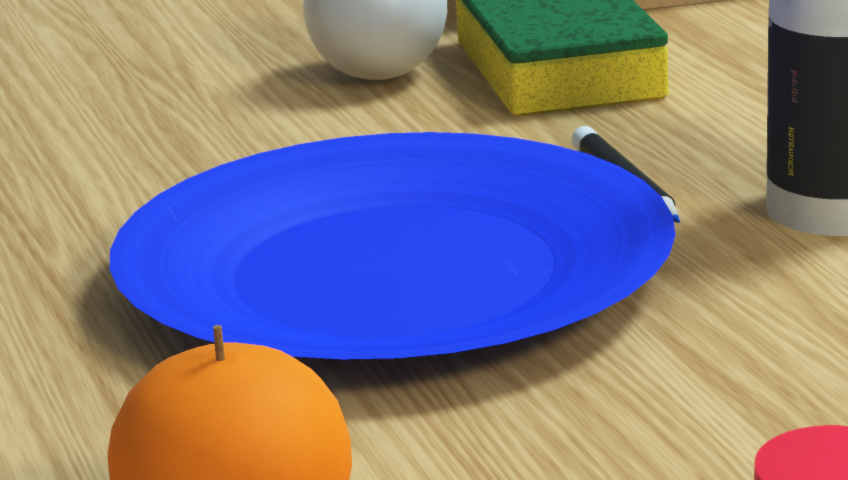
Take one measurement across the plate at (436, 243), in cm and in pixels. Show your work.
Physical size ≈ 20.7 cm
Edges: (110, 257), (674, 233)
Size in the image = √((674 - 110)² + (257 - 233)²) = 565 px
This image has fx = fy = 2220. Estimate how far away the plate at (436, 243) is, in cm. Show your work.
Distance = focal length × physical size / size in the image = 2220 × 20.7 / 565 = 81.3 cm
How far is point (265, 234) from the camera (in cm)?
86.2
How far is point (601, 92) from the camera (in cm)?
98.3
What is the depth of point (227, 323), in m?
0.772
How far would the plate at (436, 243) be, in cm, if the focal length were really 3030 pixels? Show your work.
Distance = focal length × physical size / size in the image = 3030 × 20.7 / 565 = 111.0 cm
